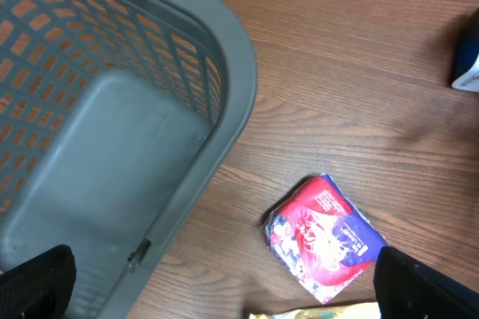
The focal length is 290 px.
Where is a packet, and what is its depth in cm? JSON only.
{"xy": [322, 238], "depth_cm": 37.7}
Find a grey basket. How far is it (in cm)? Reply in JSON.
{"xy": [82, 153], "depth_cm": 45.6}
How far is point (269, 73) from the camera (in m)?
0.466
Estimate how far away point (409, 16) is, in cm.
45.3
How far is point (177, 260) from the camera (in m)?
0.454
